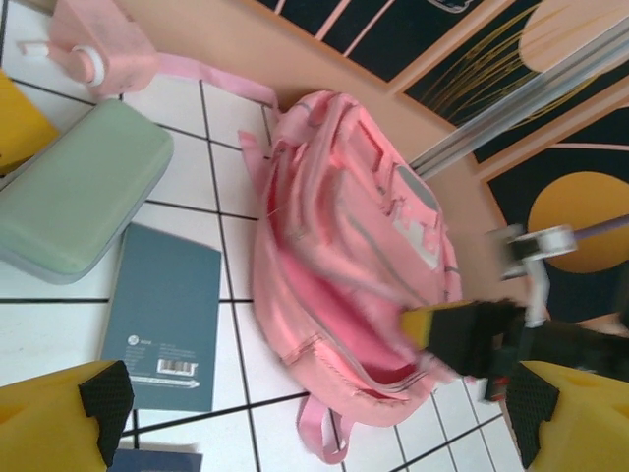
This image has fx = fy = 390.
<question>For the student bag @ [334, 247], the stationary target, which direction must the small round emblem be moved horizontally in the image?</question>
<answer>Right.</answer>
<question>What horizontal direction, left or right, takes the white barcode label to the student bag @ [334, 247] in this picture?</question>
<answer>Right.</answer>
<question>To bring the student bag @ [334, 247] to the teal booklet, should the robot move it toward the left or the right side of the image?</question>
<answer>Left.</answer>
<question>Does the teal booklet span less than 5 cm in width? (Y/N)</question>
<answer>N.</answer>
<question>The student bag @ [334, 247] doesn't move. Which direction in the frame, up or down, does the small round emblem have to travel to reach it?</question>
<answer>Up.</answer>
<question>The student bag @ [334, 247] doesn't move. Which direction in the frame, up or down, does the white barcode label have to travel to reach it?</question>
<answer>Up.</answer>
